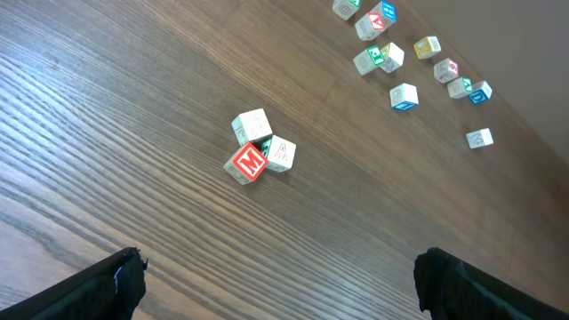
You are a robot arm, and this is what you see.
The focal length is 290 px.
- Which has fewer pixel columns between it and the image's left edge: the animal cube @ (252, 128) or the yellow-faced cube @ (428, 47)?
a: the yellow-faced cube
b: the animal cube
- b
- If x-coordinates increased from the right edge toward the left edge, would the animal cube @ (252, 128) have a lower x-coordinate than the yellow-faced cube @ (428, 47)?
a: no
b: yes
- a
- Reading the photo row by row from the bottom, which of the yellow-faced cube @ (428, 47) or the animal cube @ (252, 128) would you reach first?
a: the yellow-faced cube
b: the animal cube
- b
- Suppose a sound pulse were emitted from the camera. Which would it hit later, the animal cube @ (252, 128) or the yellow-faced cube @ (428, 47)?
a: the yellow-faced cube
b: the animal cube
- a
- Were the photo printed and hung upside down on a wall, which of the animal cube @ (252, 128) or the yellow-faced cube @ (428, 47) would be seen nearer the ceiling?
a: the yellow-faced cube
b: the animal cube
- b
